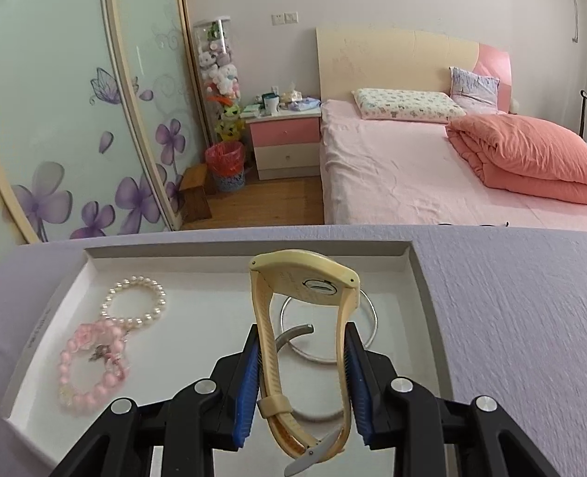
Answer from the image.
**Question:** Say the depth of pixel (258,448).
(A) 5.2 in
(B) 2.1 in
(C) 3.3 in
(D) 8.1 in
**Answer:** A

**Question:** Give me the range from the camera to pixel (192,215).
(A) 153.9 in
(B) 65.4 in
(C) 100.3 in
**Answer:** B

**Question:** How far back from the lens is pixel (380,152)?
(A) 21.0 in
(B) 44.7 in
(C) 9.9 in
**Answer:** B

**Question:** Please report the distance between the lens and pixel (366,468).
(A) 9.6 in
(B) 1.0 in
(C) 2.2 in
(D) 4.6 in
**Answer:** D

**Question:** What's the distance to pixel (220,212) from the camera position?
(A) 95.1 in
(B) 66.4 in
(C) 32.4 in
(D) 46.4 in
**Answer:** B

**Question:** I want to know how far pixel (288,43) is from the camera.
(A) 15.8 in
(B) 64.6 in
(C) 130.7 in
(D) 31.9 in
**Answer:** B

